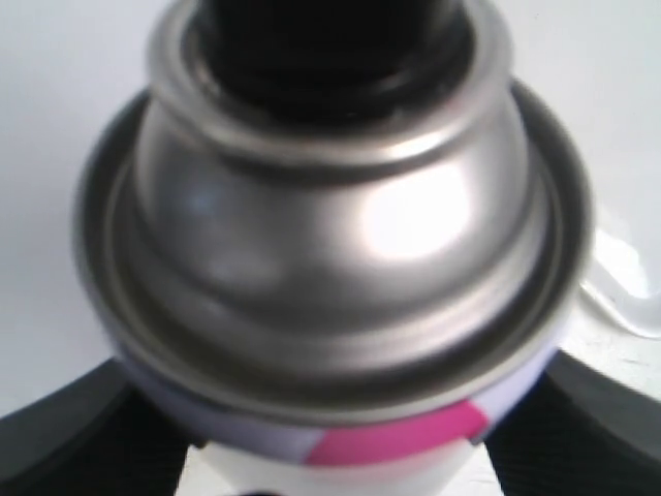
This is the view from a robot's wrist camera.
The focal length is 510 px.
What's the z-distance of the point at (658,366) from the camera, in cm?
25.0 cm or so.
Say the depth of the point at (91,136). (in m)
About 0.236 m from the camera.
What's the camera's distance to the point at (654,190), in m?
The depth is 0.262 m.
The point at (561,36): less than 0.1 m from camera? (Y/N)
N.
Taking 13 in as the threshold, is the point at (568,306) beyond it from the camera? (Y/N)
N.
